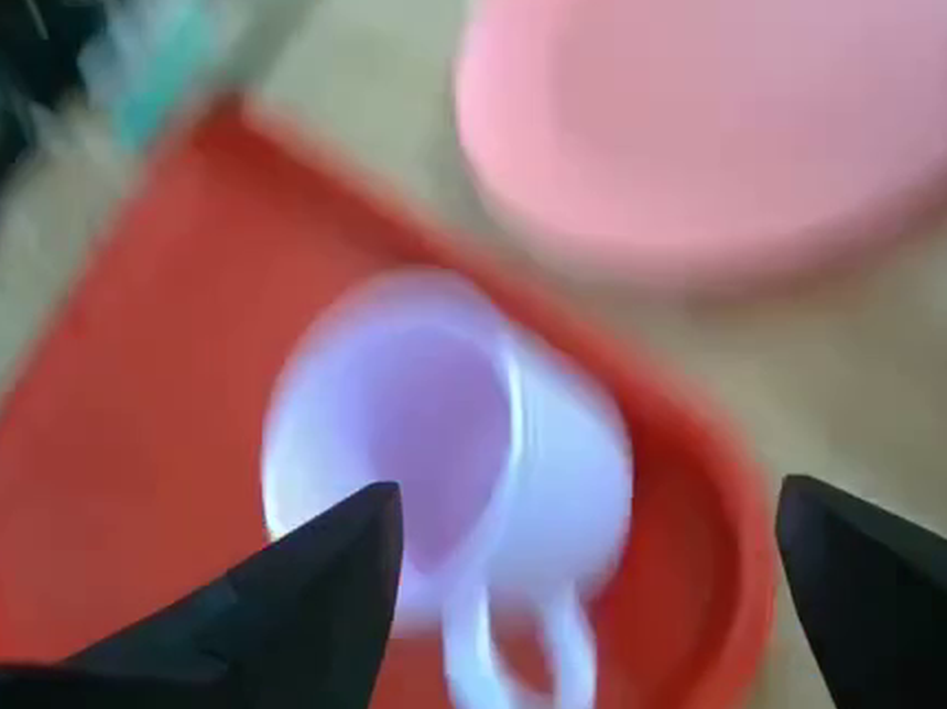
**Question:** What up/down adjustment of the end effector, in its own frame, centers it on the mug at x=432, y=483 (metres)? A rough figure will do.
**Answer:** 0.06 m down

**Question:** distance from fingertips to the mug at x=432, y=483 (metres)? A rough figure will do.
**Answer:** about 0.13 m

